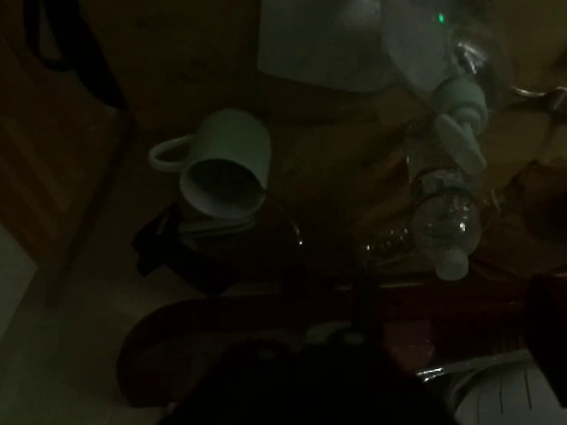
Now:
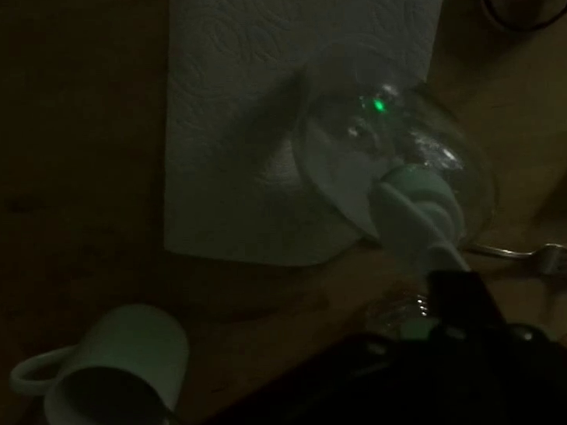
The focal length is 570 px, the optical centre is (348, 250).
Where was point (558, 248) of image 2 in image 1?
[566, 91]
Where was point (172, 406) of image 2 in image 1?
[265, 186]
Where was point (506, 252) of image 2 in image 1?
[523, 92]
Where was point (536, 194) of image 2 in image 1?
[556, 46]
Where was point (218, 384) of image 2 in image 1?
[287, 171]
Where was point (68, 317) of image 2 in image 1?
[178, 112]
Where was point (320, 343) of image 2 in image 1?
[368, 148]
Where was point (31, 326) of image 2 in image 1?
[151, 116]
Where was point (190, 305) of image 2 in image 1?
[272, 111]
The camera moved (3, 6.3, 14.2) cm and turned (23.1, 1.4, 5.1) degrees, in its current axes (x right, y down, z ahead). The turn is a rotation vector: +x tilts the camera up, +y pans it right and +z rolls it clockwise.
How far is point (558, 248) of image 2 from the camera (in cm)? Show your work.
Match in image 1: (566, 91)
Lens distortion: small
With the camera's turn undone = (566, 91) rotated by (-23.1, -1.4, -5.1) degrees = (539, 308)
Shift in y = 308 - 248 = 60 px
Pixels from centre = 308 - 250 = 58 px
Depth = (focal length * move down - pixels from centre * move ahead) / shift = (570 * 6.3 - 58 * 14.2) / 60 = (3591 - 823.6) / 60 = 2767.4 / 60 = 46.1 cm
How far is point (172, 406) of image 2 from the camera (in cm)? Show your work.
Match in image 1: (265, 186)
Lens distortion: small
With the camera's turn undone = (265, 186) rotated by (-23.1, -1.4, -5.1) degrees = (252, 430)
Shift in x = 252 - 172 = 80 px
Pixels from centre = 252 - 348 = -96 px
Depth = (focal length * move right - pixels from centre * move ahead) / shift = (570 * 3 - (-96) * 14.2) / 80 = (1710 - (-1363.2)) / 80 = 3073.2 / 80 = 38.4 cm
